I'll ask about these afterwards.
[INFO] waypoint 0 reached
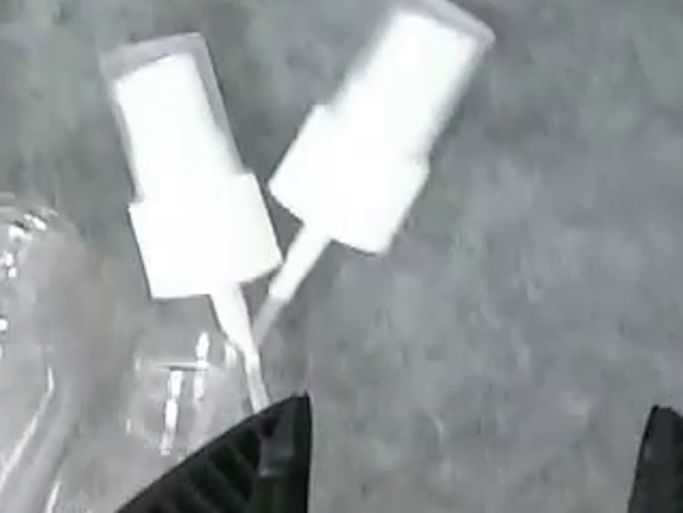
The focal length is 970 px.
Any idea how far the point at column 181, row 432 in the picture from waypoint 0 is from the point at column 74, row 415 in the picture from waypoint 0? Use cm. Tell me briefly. Around 2.1 cm.
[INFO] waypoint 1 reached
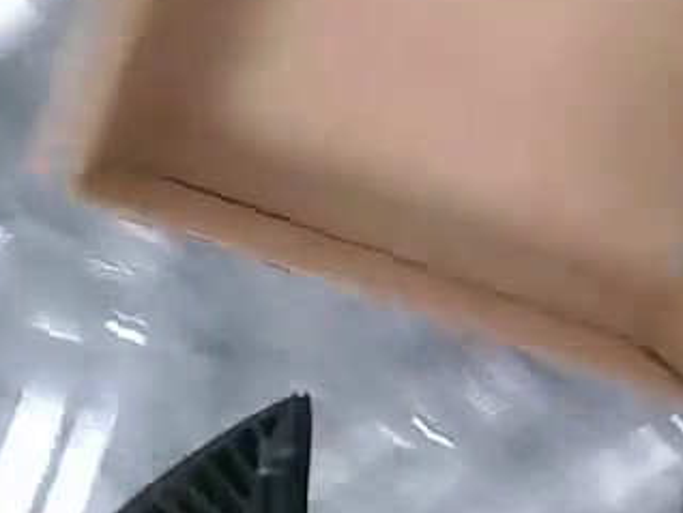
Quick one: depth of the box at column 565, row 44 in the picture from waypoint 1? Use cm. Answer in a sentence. It's 25.6 cm away.
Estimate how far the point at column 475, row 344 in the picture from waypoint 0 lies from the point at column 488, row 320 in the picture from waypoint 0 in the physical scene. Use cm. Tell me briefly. approx 0.5 cm
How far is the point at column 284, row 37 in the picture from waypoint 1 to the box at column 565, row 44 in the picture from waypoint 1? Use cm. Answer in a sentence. It comes to 7.4 cm.
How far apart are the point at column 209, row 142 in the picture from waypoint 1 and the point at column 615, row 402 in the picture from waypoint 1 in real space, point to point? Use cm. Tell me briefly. Roughly 12.7 cm.
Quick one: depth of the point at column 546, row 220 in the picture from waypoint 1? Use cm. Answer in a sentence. Its depth is about 26.4 cm.
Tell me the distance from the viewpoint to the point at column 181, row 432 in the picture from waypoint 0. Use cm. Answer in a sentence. The camera is 19.7 cm from the point at column 181, row 432 in the picture from waypoint 0.
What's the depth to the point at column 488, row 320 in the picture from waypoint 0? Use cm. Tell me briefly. Somewhere near 19.0 cm.
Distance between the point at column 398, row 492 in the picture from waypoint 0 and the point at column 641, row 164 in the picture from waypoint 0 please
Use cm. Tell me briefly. 8.2 cm or so.
